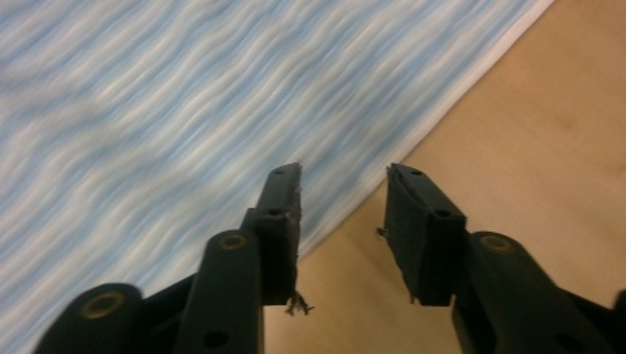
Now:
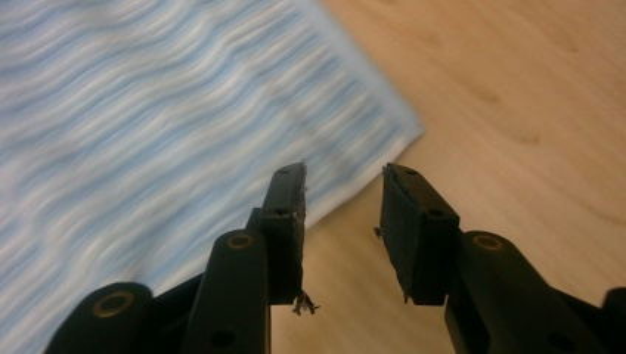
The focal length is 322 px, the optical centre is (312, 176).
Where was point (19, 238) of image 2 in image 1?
[37, 299]
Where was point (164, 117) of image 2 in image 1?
[198, 155]
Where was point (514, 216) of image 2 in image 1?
[599, 258]
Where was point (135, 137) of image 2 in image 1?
[165, 180]
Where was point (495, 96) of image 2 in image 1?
[568, 122]
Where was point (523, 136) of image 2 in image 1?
[603, 166]
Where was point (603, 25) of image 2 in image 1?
out of view
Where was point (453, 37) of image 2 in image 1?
[518, 57]
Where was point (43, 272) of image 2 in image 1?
hidden
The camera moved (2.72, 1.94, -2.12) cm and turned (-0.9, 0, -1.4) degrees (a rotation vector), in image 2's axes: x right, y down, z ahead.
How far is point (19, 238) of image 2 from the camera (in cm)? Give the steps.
Same point in image 1: (37, 299)
Lens distortion: small
Corrected for the turn = (37, 299) rotated by (0.9, 0, 1.4) degrees = (36, 287)
Shift in y = 287 - 238 = 49 px
Pixels from centre = 287 - 176 = 111 px
Depth = (focal length * move down - pixels from centre * move ahead) / shift = (322 * 1.94 - 111 * (-2.12)) / 49 = (624.68 - (-235.32)) / 49 = 860 / 49 = 17.6 cm
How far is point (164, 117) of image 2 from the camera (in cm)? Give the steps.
Same point in image 1: (198, 155)
Lens distortion: small
Corrected for the turn = (198, 155) rotated by (0.9, 0, 1.4) degrees = (198, 147)
Shift in x = 198 - 164 = 34 px
Pixels from centre = 198 - 312 = -114 px
Depth = (focal length * move right - pixels from centre * move ahead) / shift = (322 * 2.72 - (-114) * (-2.12)) / 34 = (875.84 - 241.68) / 34 = 634.16 / 34 = 18.7 cm
